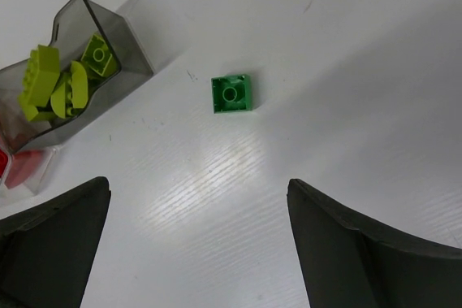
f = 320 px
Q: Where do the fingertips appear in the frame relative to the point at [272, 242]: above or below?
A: Above
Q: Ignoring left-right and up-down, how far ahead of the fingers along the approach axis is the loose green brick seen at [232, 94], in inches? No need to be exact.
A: 5 in
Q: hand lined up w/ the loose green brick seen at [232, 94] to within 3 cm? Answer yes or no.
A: No
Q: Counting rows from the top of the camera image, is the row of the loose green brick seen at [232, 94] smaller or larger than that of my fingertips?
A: Smaller
